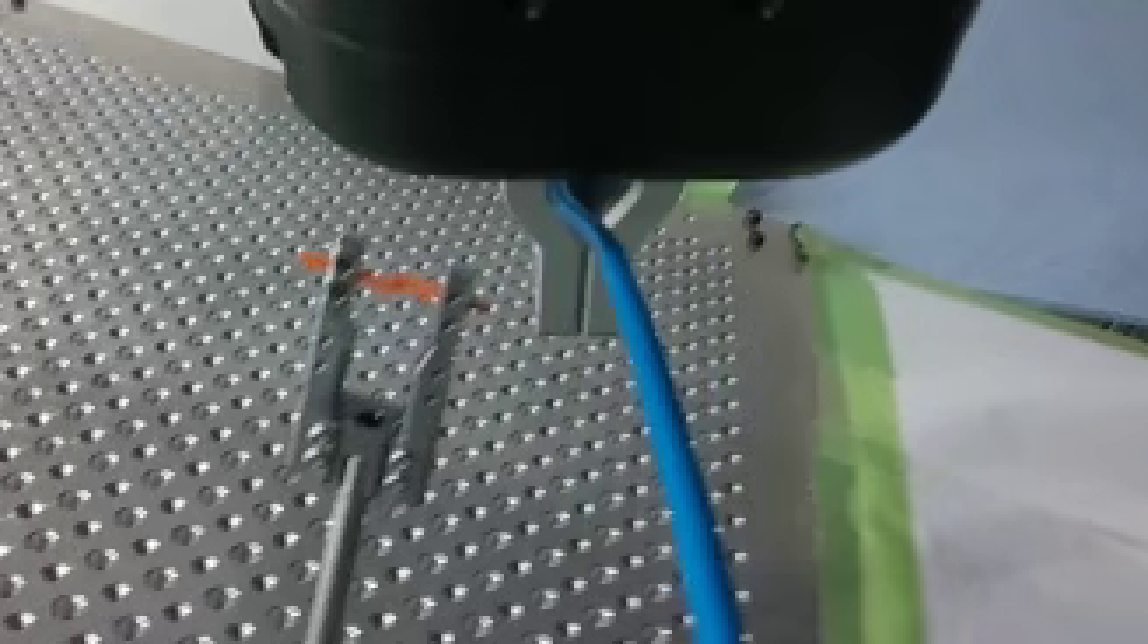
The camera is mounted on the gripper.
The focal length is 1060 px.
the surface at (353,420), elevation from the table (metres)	0.122
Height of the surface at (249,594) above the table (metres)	0.000
